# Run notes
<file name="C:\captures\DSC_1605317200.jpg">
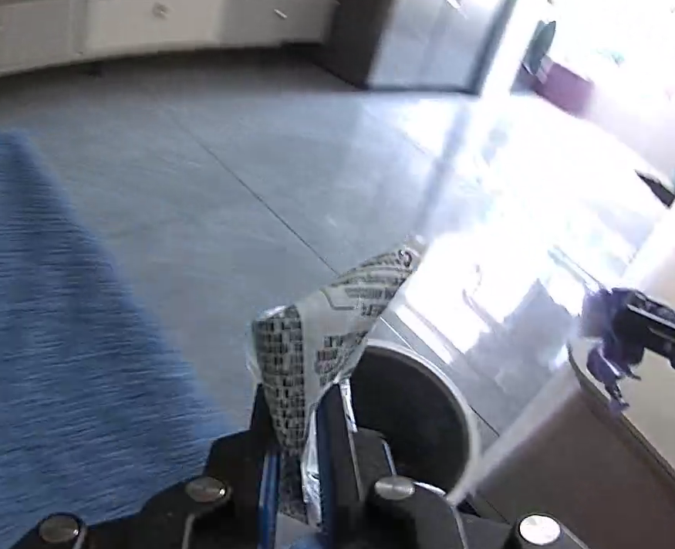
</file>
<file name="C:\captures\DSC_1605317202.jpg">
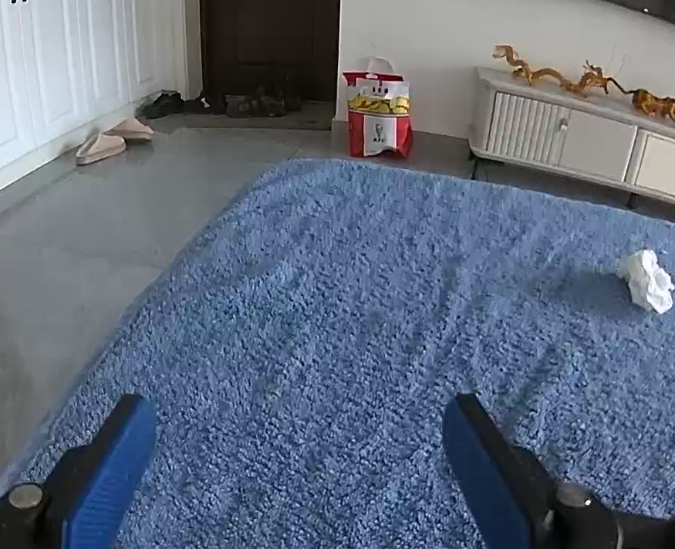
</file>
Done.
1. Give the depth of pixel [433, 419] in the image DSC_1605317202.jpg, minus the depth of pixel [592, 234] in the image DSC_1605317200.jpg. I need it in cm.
-146.6 centimetres
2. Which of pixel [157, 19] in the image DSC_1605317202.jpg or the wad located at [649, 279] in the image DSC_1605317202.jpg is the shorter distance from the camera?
the wad located at [649, 279] in the image DSC_1605317202.jpg
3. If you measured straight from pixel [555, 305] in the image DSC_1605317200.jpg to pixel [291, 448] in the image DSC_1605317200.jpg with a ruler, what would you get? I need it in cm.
132.5 centimetres
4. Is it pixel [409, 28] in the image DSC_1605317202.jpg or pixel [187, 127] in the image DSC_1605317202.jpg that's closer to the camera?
pixel [409, 28] in the image DSC_1605317202.jpg
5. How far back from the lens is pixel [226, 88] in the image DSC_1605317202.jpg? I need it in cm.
269.6 centimetres
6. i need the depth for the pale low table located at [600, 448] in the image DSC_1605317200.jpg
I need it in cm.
42.4 centimetres
